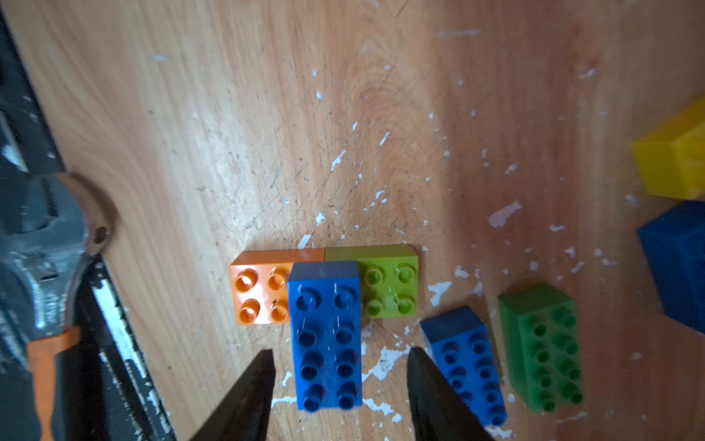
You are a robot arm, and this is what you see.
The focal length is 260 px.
Question: Is pixel (386,360) nearer to the camera than pixel (169,214), or the other way round?
Answer: pixel (169,214)

Question: between pixel (185,160) and pixel (169,399) which is further from camera
Answer: pixel (169,399)

Question: Less than 27 cm from the camera: is that where pixel (274,236) is? True or false?
Answer: true

Question: depth from camera for pixel (216,364)
Answer: 15.6 cm

